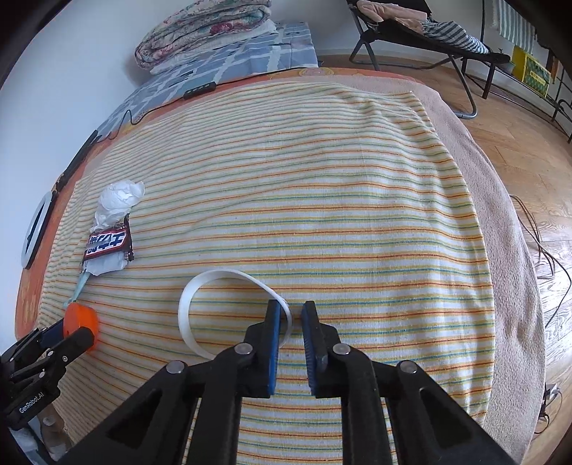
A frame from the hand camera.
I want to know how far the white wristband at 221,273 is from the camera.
13.9 cm.
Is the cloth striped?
Yes, the cloth has stripes running across it.
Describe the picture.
Black gripper fingers reach over a curved white strip on a striped cloth, with a crumpled white item and a small packet to the left and a folding chair in the background.
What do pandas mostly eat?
Bamboo
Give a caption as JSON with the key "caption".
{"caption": "A robot gripper over a curved white strip on a striped cloth"}
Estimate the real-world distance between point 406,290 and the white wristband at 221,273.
11.8 cm.
